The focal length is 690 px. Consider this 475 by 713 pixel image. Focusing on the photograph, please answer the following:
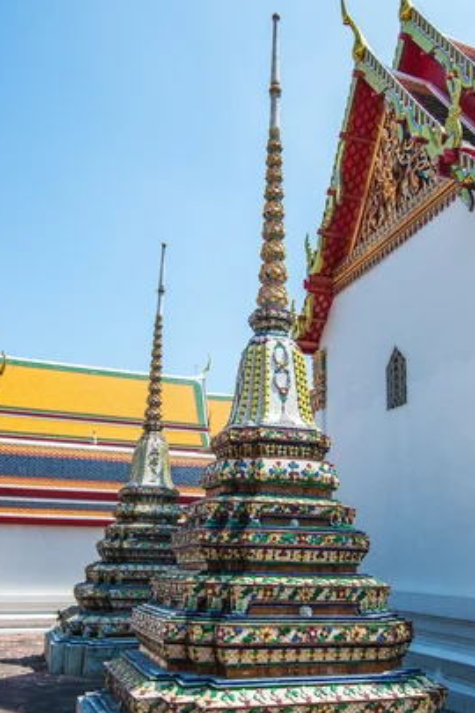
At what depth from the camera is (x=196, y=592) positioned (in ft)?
12.7

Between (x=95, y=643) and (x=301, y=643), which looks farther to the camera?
(x=95, y=643)

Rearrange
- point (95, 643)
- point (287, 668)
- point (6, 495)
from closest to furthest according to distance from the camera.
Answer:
point (287, 668) → point (95, 643) → point (6, 495)

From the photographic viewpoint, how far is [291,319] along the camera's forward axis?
5.14 m

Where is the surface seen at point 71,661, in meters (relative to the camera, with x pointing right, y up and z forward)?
(-1.90, -3.48, 7.75)

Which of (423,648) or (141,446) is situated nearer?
(423,648)

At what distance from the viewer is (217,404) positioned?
2158cm

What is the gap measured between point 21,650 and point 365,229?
8.02 m

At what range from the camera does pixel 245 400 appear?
4.81m

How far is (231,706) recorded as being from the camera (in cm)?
332

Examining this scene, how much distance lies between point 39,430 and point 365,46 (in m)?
12.1

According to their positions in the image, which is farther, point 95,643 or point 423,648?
point 95,643

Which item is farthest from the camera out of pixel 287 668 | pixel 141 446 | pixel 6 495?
pixel 6 495

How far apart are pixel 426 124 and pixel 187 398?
1318 cm

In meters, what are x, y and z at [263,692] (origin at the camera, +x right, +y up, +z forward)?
(0.13, -1.74, 3.46)

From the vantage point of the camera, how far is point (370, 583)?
13.2 ft

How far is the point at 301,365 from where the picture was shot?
4.95 metres

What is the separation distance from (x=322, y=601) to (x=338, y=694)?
20.1 inches

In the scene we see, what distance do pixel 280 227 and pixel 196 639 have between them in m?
3.00

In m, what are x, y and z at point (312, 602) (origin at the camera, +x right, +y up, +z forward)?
(0.43, -1.41, 3.84)

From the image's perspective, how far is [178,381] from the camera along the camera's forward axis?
65.7 feet

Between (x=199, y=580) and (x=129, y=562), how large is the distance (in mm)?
5080

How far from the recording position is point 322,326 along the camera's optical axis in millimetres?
10092
